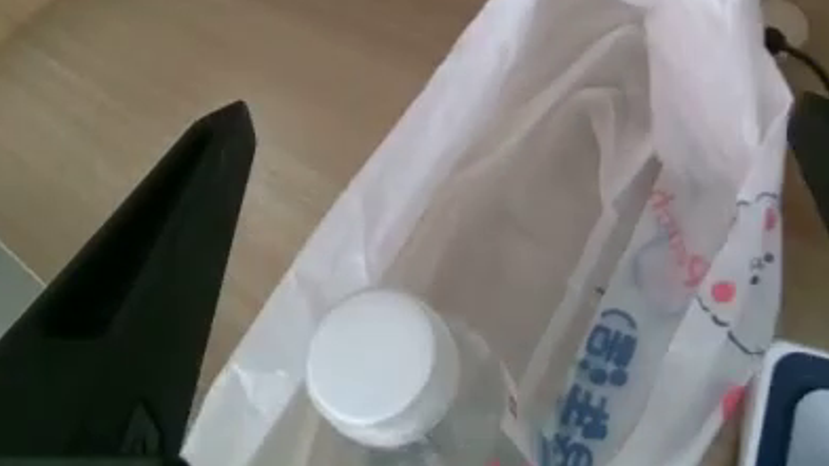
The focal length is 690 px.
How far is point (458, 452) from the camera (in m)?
0.19
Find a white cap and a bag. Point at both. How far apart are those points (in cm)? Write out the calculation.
White cap: at (384, 361), depth ≈ 17.0 cm
Bag: at (557, 201), depth ≈ 39.5 cm
Difference in the image plane ≈ 7.7 cm
Depth difference = 39.5 - 17.0 = 22.5 cm
Distance = √(difference in the image plane² + depth difference²) = √(7.7² + 22.5²) = 23.8 cm
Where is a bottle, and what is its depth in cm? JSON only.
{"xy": [412, 393], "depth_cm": 16.5}
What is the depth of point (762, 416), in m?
0.26
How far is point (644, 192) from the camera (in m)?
0.39
